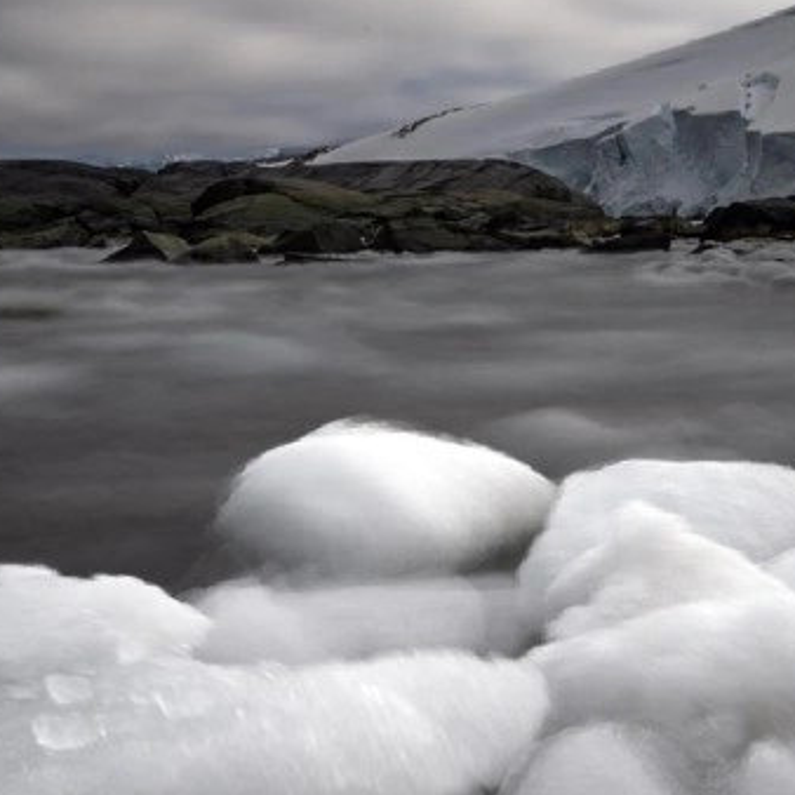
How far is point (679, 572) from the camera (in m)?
1.314
